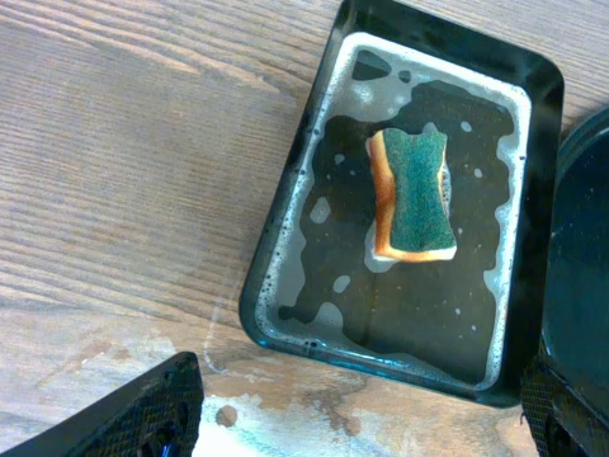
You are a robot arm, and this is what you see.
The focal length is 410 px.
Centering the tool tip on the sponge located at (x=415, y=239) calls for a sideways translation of 0.035 metres right.
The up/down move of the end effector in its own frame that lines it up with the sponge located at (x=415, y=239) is 0.055 metres down.
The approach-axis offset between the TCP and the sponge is 0.173 metres.
